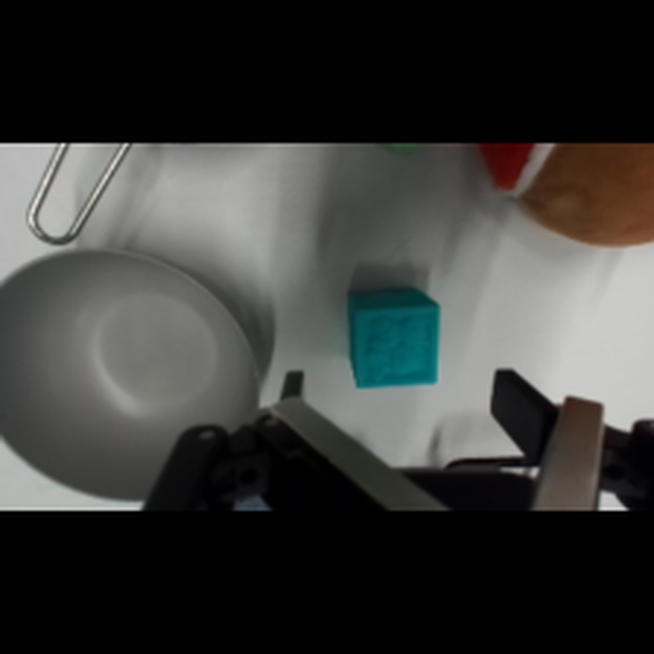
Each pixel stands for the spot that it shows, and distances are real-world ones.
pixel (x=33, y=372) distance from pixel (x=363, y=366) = 9.0 inches
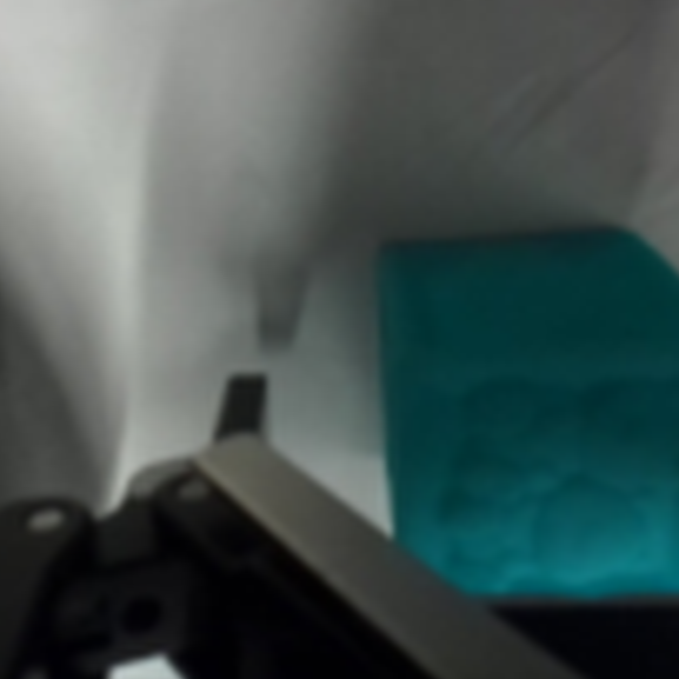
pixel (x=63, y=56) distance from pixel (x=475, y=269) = 3.5 inches
